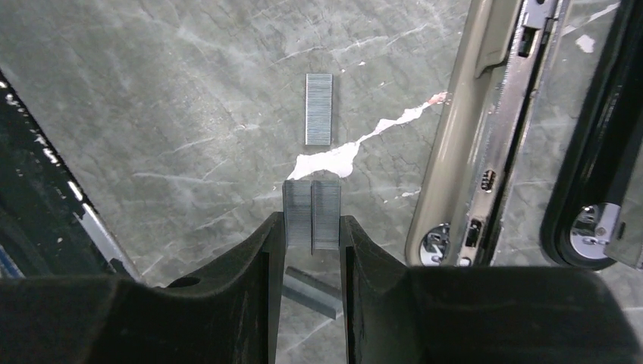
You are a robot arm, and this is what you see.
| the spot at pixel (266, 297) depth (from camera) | 9 cm |
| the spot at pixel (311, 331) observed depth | 19 cm |
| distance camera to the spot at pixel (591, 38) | 15 cm |
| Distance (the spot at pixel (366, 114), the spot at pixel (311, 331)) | 12 cm |
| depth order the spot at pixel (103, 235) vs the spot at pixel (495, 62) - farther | the spot at pixel (103, 235) |
